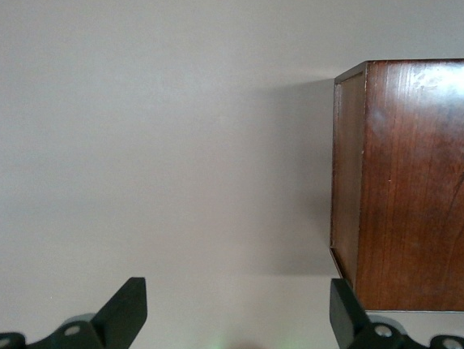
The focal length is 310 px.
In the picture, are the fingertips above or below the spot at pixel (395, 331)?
above
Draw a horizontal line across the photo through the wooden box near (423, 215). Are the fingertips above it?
no
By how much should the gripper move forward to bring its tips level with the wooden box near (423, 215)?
about 25.2 cm
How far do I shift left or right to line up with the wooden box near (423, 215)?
right by 23.0 cm
